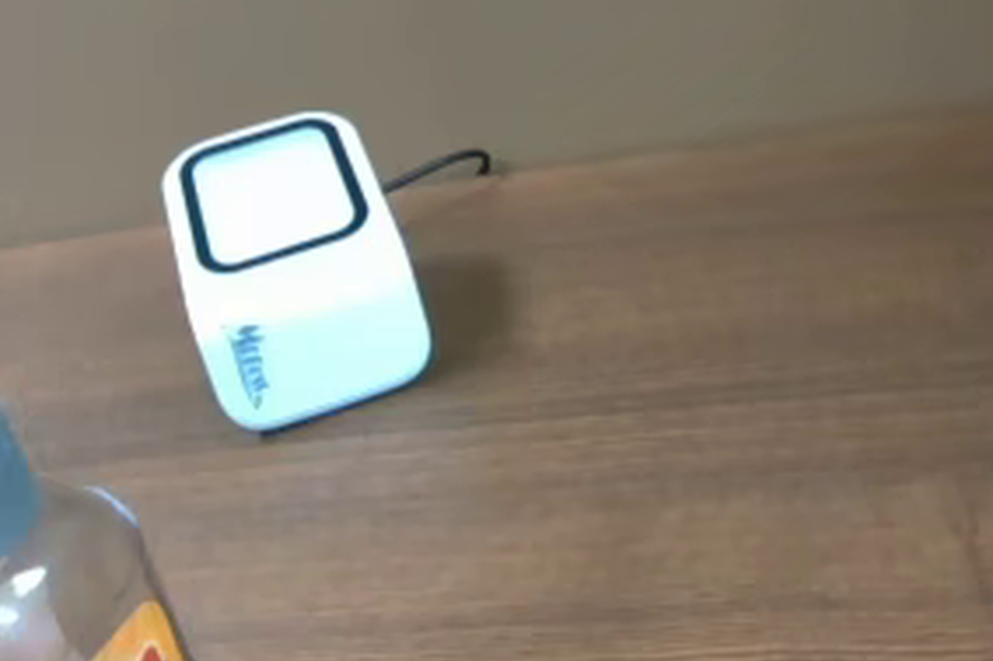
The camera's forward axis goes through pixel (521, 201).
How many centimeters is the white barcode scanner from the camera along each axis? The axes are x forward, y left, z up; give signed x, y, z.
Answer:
(44.7, 8.6, -3.6)
